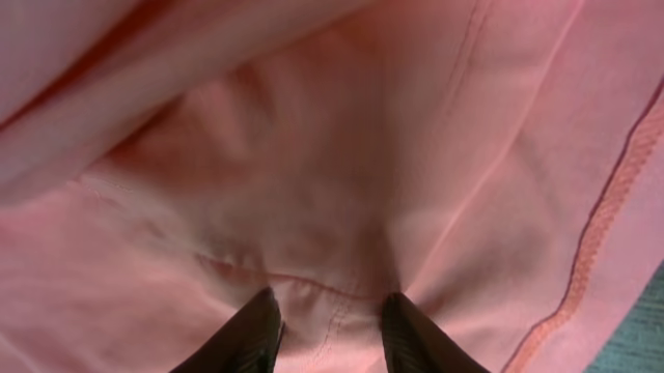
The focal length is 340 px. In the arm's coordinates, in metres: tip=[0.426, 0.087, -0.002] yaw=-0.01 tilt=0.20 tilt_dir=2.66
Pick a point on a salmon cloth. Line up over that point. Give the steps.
Salmon cloth: pixel (342, 187)
Spot straight below the gripper: (329, 304)
Error right in the picture: about 0.003 m
Error up in the picture: about 0.035 m
Picture right, in the arm's axes = (cos(yaw), sin(yaw)) = (cos(-0.01), sin(-0.01)) = (1.000, -0.010)
Picture up, in the arm's axes = (-sin(yaw), cos(yaw)) = (0.010, 1.000)
Move = error right * picture right + error up * picture up = 0.003 * (1.000, -0.010) + 0.035 * (0.010, 1.000) = (0.003, 0.035) m
New position = tip + move = (0.426, 0.087) + (0.003, 0.035) = (0.429, 0.122) m
Length of the move = sqrt(0.003^2 + 0.035^2) = 0.035 m
Already lined up (within 0.02 m)? 0.035 >= 0.02, so no
